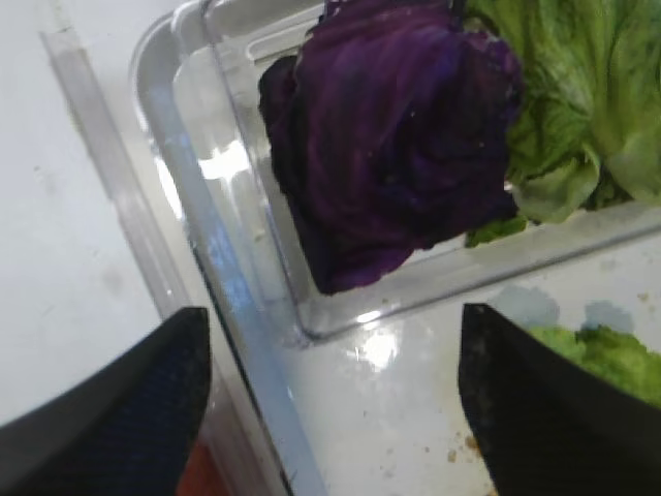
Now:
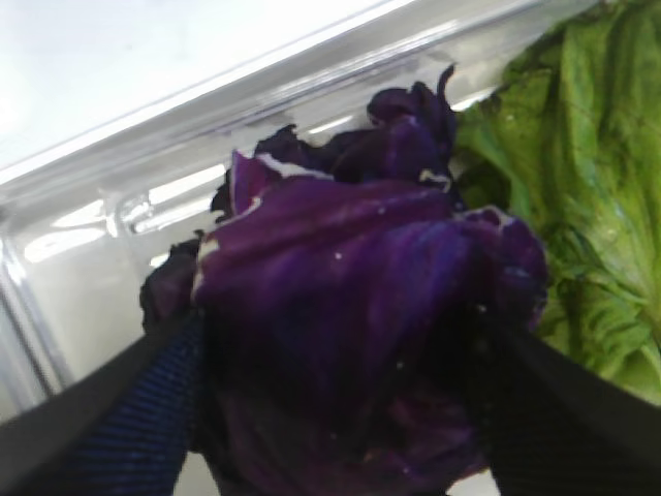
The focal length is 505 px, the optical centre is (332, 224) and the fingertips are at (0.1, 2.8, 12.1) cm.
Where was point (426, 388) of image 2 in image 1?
[432, 144]
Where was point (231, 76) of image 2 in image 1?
out of view
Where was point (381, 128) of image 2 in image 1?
out of view
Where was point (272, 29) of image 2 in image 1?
out of view
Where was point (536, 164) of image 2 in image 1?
[520, 30]
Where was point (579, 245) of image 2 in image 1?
[544, 76]
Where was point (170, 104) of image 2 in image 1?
out of view
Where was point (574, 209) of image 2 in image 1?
[541, 51]
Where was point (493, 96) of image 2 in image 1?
out of view
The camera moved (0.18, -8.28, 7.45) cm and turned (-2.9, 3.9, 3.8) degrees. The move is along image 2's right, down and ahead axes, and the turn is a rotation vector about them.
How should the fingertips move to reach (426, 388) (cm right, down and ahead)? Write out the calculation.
In image 1: (432, 144)
Lens distortion: small
Corrected for the turn = (432, 144) rotated by (2.9, -3.9, -3.8) degrees = (391, 113)
Disparity in y = 113 - 388 = -275 px
Pixels from centre = 113 - 224 = -111 px
Depth = (focal length * move down - pixels from centre * move ahead) / disparity = (505 * (-8.28) - (-111) * 7.45) / (-275) = (-4181.4 - (-826.95)) / (-275) = -3354.45 / (-275) = 12.2 cm
Right of the camera = (x - centre x) * depth / focal length = (426 - 332) * 12.2 / 505 = 2.3 cm
Down from the camera = (y - centre y) * depth / focal length = (388 - 224) * 12.2 / 505 = 4.0 cm
Offset = (right, down, depth) - fingertips = (2.3, 4.0, 12.2) - (0.1, 2.8, 12.1) = (2.2, 1.2, 0.1) cm
Would closing now pinch that exact spot? maybe
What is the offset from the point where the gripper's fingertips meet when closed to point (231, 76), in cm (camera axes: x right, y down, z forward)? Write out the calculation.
In image 1: out of view, so can't triangulate
Depth: about 14.5 cm
Right of the camera = (x - centre x) * depth / focal length = (231 - 332) * 14.5 / 505 = -2.9 cm
Down from the camera = (y - centre y) * depth / focal length = (76 - 224) * 14.5 / 505 = -4.2 cm
Offset = (right, down, depth) - fingertips = (-2.9, -4.2, 14.5) - (0.1, 2.8, 12.1) = (-3.0, -7.0, 2.4) cm
Would closing now pinch that exact spot? no
